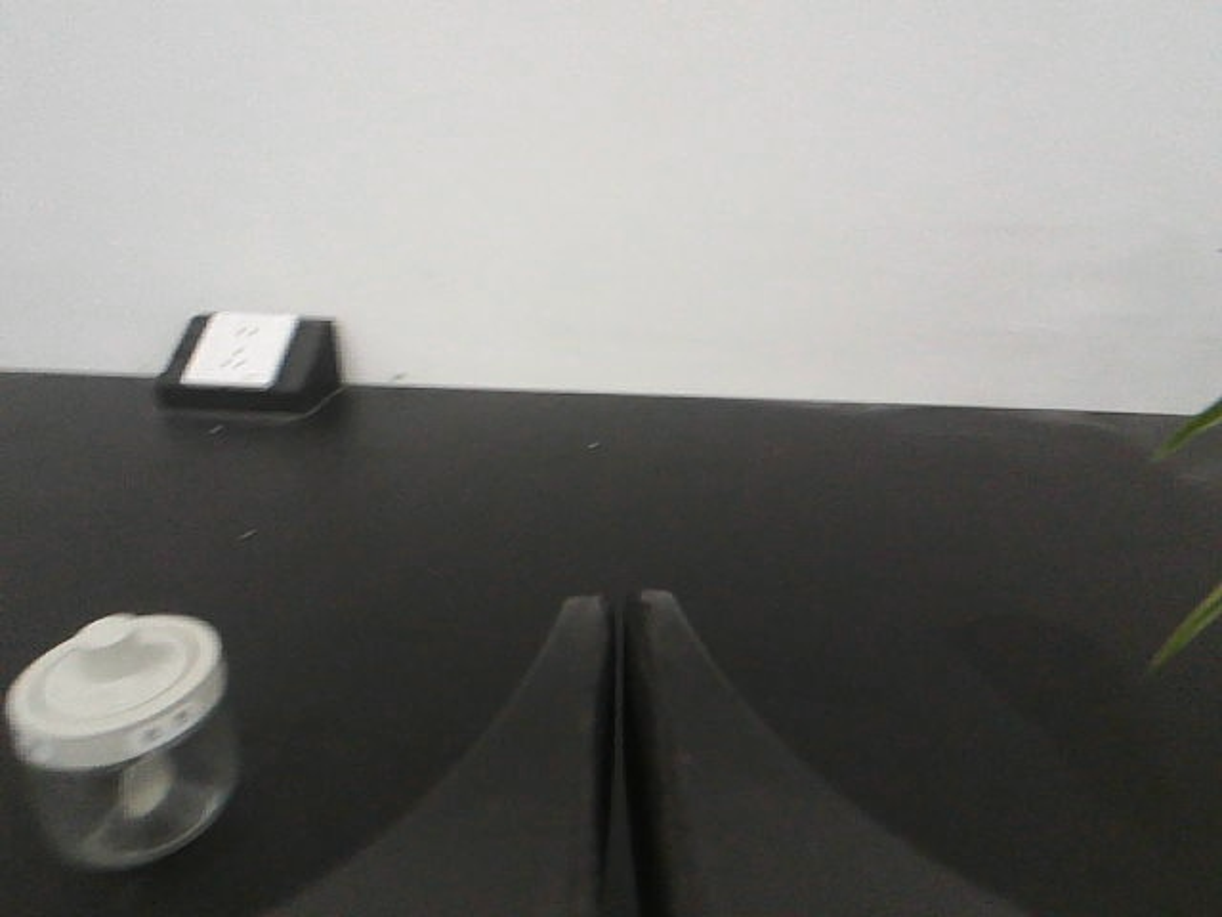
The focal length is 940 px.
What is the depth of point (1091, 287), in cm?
82.9
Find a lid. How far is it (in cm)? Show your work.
Position in the image: (117, 692)
Edges: (98, 621), (133, 758)
Span in pixels = √((133 - 98)² + (758 - 621)²) = 141 px
Actual span ≈ 6.1 cm
Distance from the camera = focal length · actual span / span in pixels = 940 · 6.1 / 141 = 40.7 cm
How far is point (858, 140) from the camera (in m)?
0.799
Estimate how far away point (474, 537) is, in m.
0.666
